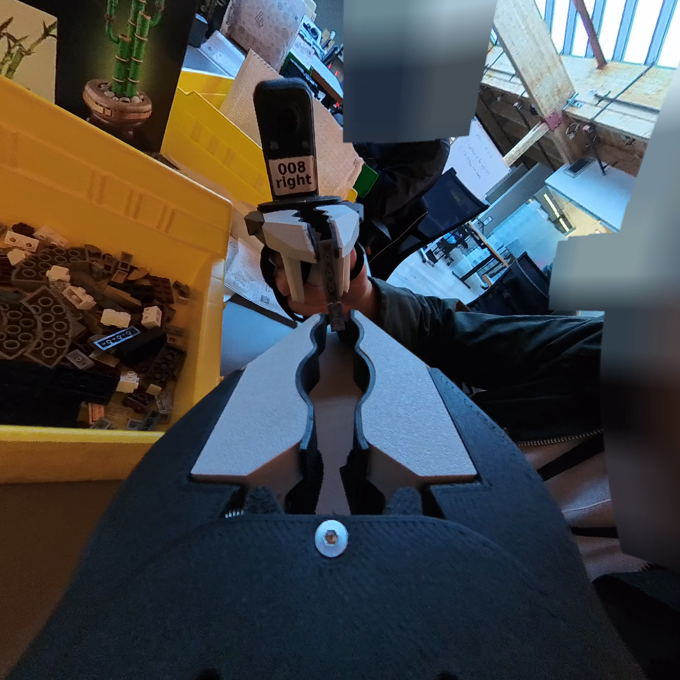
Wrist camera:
I need the actual distance from pixel 145,298 to pixel 88,281, not the on-screen one. (Unit: cm)
4
Work out how far pixel 390,353 is from the camera's viewpoint. (Unit: cm)
10
Which is nearer to us in this shot, pixel 88,281 or pixel 495,327?
pixel 88,281
Along the viewing direction, how far away is pixel 394,277? (Unit: cm)
312
What's the length of the vector from pixel 390,353 to pixel 152,388? (Unit: cm)
19
Of pixel 286,167 and pixel 152,388, is the latter farther from the camera?
no
what is distance of pixel 145,298 to the camera
(Unit: cm)
24
Pixel 394,277 from pixel 495,327, distance? (Unit: cm)
281
